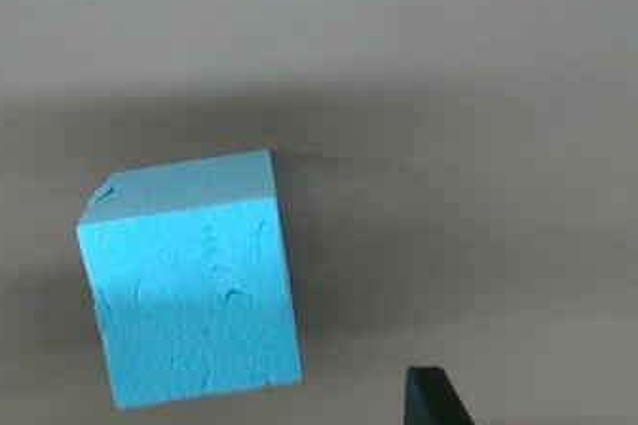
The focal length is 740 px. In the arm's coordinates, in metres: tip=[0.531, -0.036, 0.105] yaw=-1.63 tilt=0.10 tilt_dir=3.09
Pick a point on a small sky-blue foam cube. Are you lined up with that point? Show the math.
Small sky-blue foam cube: pixel (183, 253)
Spot straight below the gripper: (201, 287)
Error right in the image ≈ -0.005 m
Error up in the image ≈ 0.011 m
Image right, in the arm's axes = (cos(yaw), sin(yaw)) = (cos(-1.63), sin(-1.63)) = (-0.059, -0.998)
Image up, in the arm's axes = (-sin(yaw), cos(yaw)) = (0.998, -0.059)
Move = error right × image right + error up × image up = -0.005 × (-0.059, -0.998) + 0.011 × (0.998, -0.059) = (0.011, 0.004) m
Goal = tip + move = (0.531, -0.036) + (0.011, 0.004) = (0.542, -0.032) m
Distance to move = √(0.011² + 0.004²) = 0.012 m
Lined up (within 0.02 m)? 0.012 < 0.02, so yes
